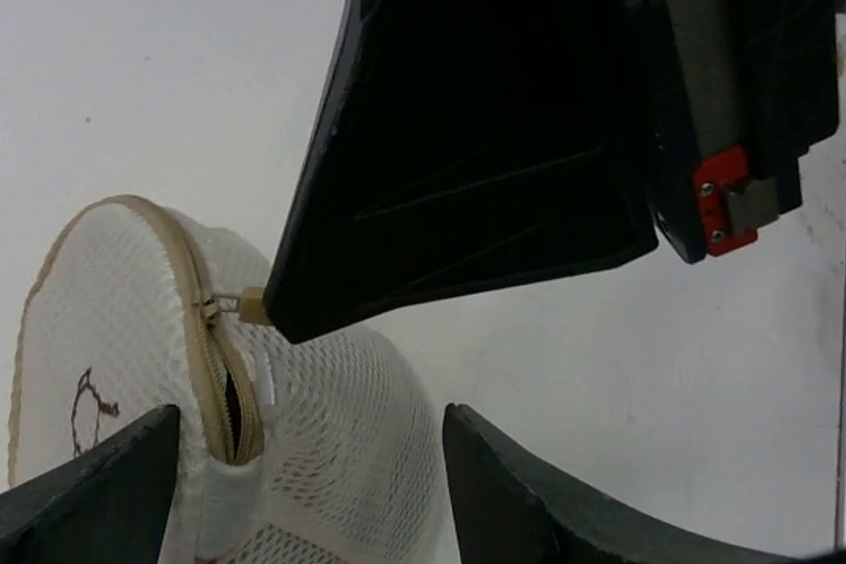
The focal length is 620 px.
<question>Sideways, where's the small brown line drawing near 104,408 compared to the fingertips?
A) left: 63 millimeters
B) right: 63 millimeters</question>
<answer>A</answer>
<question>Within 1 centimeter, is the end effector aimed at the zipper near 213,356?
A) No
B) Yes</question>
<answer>A</answer>
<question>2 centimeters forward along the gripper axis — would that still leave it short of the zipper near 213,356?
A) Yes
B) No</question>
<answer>B</answer>
